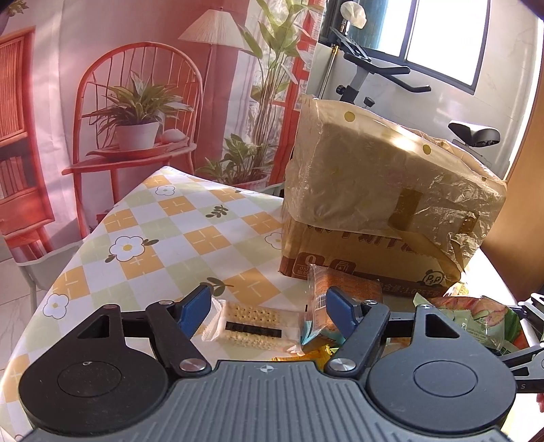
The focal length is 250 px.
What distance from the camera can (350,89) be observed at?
3.501ft

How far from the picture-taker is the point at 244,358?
0.24 metres

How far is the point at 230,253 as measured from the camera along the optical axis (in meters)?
0.37

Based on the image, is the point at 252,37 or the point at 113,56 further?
the point at 252,37

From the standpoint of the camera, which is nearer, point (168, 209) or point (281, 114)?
point (168, 209)

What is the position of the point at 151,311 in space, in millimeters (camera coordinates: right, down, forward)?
(-45, 32, 89)

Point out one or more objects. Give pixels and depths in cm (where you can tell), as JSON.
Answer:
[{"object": "plastic-lined brown cardboard box", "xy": [381, 190], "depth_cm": 25.2}, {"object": "small gold-wrapped snack", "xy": [309, 356]}]

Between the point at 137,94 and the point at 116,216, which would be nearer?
the point at 116,216

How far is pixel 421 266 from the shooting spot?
308 millimetres

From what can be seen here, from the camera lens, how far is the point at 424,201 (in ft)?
0.82

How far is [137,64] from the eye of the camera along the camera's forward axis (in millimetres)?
515

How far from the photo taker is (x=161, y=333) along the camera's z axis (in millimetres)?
74

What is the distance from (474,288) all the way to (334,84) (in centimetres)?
145.5

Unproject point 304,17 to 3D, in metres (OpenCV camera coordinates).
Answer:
(0.146, -0.832, 0.729)

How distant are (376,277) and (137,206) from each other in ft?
1.35

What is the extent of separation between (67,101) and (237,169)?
0.70 metres

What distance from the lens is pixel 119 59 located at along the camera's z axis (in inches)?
18.59

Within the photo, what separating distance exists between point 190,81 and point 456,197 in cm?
74.8
